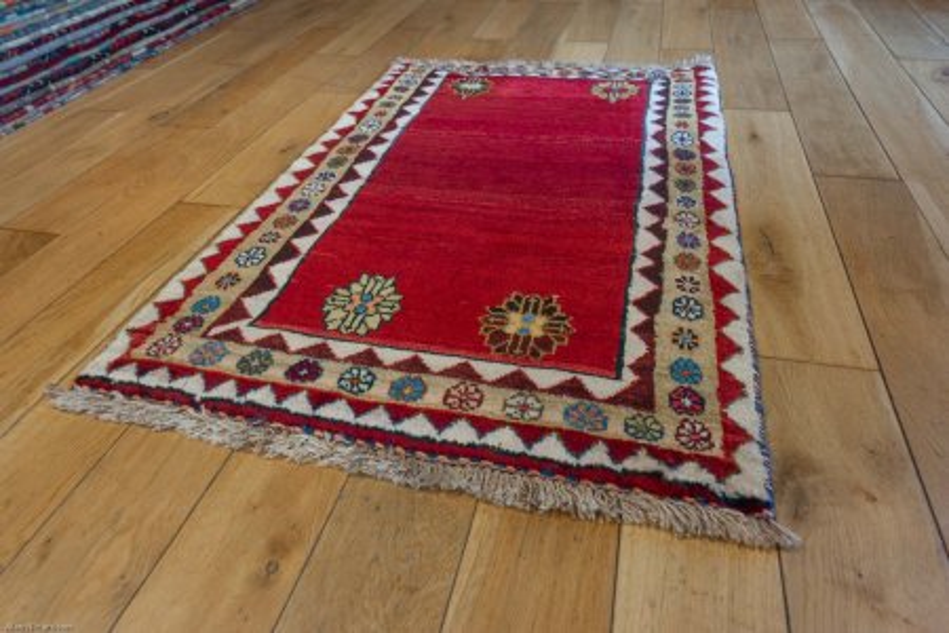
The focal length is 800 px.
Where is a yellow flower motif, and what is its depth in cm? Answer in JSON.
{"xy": [361, 304], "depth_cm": 111.2}
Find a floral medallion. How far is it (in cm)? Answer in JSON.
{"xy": [526, 325], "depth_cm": 105.9}
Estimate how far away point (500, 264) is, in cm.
116.4
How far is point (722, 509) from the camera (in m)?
0.853
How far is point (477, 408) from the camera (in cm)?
96.1
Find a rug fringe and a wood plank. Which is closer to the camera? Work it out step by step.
Rug fringe: at (439, 469), depth ≈ 91.0 cm
Wood plank: at (791, 250), depth ≈ 117.3 cm
Compare the depths: 91.0 < 117.3
Closer to the camera: rug fringe
